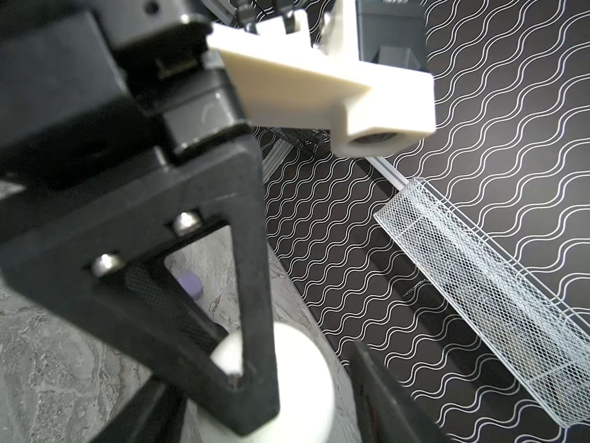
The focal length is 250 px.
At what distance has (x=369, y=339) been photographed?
674 millimetres

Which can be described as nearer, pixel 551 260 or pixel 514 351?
pixel 514 351

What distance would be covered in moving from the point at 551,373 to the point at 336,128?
0.538 m

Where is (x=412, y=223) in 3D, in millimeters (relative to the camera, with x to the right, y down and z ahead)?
(226, 4, 507)

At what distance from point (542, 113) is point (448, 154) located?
16.7cm

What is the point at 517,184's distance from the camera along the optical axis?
556 millimetres

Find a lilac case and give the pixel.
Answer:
(190, 286)

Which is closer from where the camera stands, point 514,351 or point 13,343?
point 13,343

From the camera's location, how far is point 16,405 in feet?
0.743

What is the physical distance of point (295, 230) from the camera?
0.808 meters

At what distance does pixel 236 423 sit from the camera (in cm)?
7.4

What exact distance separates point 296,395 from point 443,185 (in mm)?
648

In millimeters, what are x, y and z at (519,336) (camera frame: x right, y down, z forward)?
(348, 167, 426)

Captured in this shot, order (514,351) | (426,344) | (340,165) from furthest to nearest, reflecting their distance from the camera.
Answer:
(340,165) > (426,344) > (514,351)

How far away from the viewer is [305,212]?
0.796 meters

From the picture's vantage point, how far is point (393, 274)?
25.95 inches

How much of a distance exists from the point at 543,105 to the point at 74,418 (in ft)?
2.965

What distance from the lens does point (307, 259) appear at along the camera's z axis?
78.0 centimetres
